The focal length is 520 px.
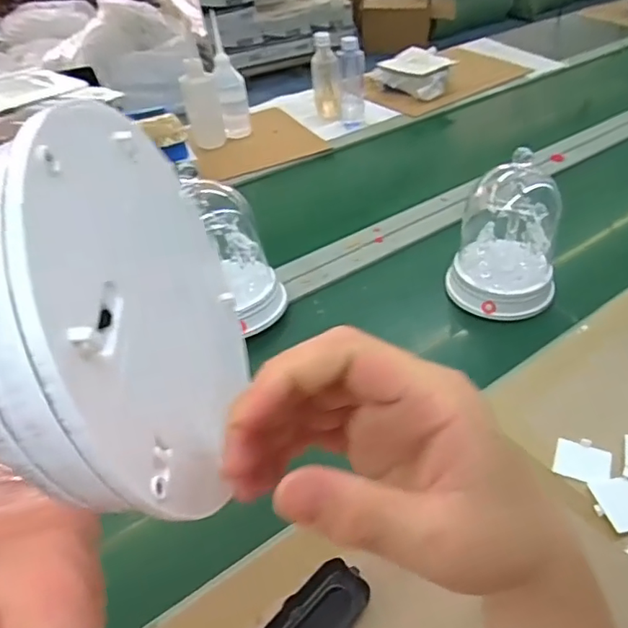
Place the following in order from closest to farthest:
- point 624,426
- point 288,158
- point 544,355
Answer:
point 624,426
point 544,355
point 288,158

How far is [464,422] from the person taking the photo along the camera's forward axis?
0.179 m

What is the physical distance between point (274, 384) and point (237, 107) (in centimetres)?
117.3

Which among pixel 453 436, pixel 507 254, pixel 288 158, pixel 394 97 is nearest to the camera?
pixel 453 436

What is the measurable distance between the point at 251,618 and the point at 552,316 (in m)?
0.550

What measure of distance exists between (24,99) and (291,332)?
60.1 cm

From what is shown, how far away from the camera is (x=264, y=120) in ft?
4.146

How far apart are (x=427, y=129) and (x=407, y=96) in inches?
4.97

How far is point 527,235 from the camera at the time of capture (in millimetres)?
729

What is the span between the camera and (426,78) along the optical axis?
1320mm

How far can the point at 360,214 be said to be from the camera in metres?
1.600

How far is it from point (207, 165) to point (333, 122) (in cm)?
32.6

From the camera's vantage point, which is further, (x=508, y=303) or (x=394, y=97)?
(x=394, y=97)

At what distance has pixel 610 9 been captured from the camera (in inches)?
78.51

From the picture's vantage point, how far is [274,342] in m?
0.746

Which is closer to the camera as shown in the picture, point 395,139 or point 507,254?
point 507,254

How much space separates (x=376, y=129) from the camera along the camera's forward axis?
49.99 inches

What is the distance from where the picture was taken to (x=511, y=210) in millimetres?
736

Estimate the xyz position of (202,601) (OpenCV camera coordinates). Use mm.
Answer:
(-96, 251, 448)

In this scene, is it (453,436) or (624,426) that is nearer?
(453,436)

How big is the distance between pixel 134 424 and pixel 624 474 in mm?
515

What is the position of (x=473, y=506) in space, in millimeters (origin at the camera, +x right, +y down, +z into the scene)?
(55, 67, 171)

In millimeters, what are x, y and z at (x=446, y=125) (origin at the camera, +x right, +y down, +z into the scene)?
(376, -524, 1487)
